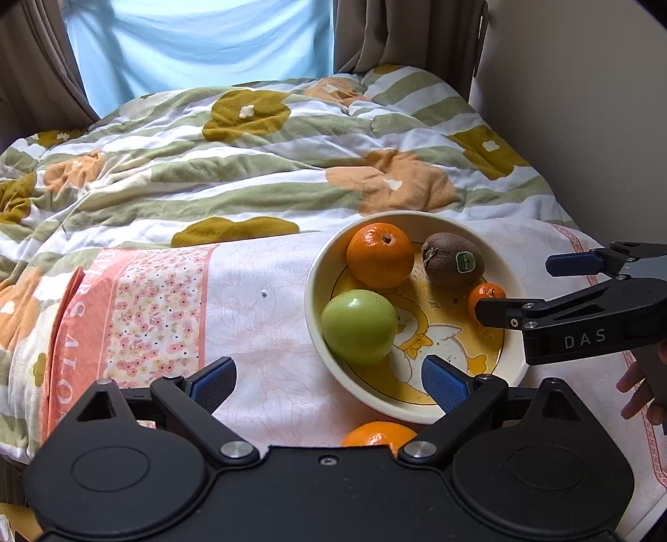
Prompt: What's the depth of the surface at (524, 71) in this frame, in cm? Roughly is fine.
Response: about 73 cm

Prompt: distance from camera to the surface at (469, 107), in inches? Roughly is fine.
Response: about 32 in

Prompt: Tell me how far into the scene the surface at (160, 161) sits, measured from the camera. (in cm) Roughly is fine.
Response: about 68 cm

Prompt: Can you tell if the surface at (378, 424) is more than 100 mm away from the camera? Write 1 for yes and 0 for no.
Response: 1

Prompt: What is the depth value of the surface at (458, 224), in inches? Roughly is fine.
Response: about 11 in

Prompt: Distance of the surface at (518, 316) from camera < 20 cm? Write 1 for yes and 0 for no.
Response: 1

